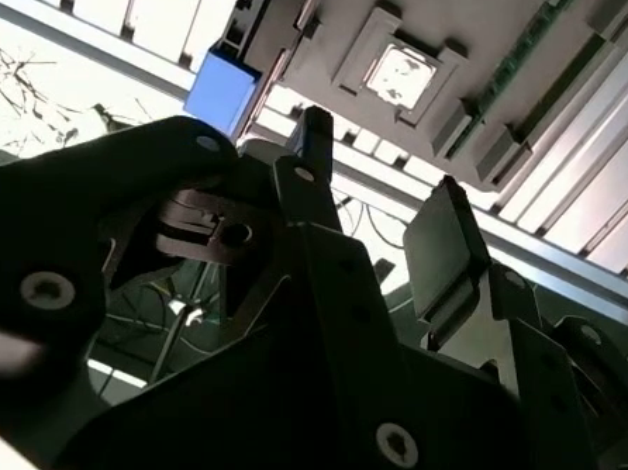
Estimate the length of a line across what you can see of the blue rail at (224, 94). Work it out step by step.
Actual size: about 2.0 cm
Endpoints: (196, 80), (246, 105)
Size in the image = sqrt((246 - 196)^2 + (105 - 80)^2) = 56 px
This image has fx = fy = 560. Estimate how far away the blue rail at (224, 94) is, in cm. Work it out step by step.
Depth = focal length * actual size / size in the image = 560 * 2.0 / 56 = 20.0 cm
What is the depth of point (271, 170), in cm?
11.8
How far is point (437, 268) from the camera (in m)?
0.141
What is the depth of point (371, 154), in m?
0.390
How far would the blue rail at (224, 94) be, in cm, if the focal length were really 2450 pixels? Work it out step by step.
Depth = focal length * actual size / size in the image = 2450 * 2.0 / 56 = 87.5 cm
